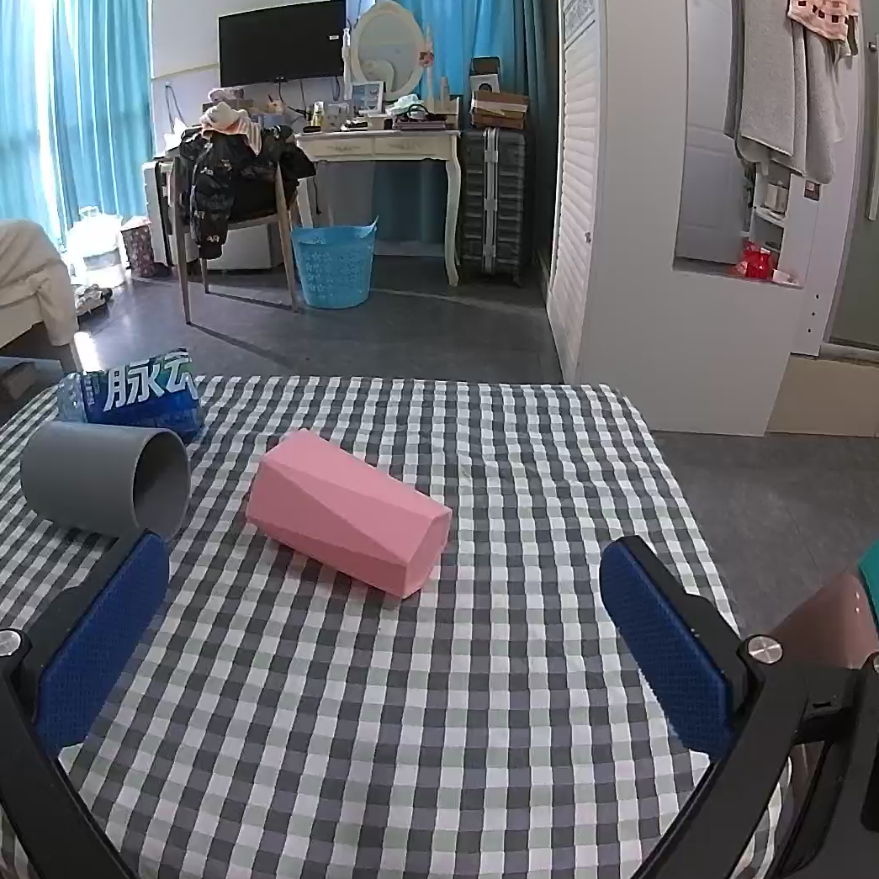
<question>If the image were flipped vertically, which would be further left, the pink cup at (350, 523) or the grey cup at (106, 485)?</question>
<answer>the grey cup</answer>
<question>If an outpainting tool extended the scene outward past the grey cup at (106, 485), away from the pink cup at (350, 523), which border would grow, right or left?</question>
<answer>left</answer>
